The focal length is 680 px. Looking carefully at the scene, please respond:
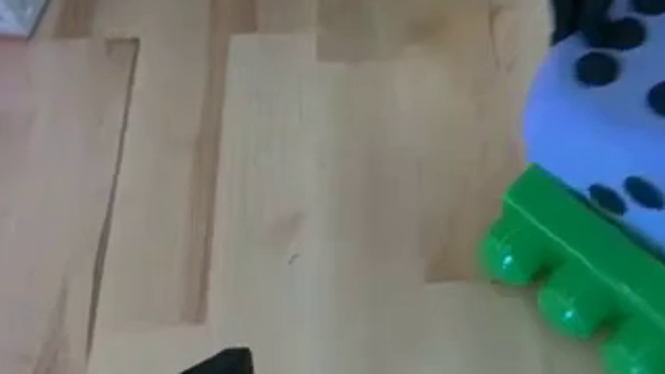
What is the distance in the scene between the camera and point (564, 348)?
0.825ft

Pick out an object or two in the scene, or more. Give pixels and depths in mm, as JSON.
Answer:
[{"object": "green brick", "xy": [616, 306], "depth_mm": 239}]

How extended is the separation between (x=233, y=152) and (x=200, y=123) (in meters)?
0.024

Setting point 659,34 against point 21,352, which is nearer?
point 659,34

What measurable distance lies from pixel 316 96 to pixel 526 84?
0.102 meters

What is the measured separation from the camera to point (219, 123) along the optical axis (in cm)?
32.7

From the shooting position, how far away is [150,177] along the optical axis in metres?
0.314

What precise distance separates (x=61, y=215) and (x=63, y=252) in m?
0.019

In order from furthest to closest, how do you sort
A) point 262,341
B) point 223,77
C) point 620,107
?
point 223,77, point 262,341, point 620,107

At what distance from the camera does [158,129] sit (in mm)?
328

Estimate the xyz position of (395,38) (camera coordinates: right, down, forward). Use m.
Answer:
(0.033, -0.074, 0.348)

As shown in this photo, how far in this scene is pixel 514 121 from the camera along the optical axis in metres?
0.314

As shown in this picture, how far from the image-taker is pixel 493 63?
33.4 centimetres

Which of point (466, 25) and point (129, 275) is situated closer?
point (129, 275)

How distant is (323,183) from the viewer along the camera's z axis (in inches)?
11.97

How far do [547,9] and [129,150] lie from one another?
22.0 cm

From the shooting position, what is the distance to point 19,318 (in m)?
0.281

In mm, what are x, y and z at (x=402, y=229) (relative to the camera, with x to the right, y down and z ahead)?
(30, 18, 288)
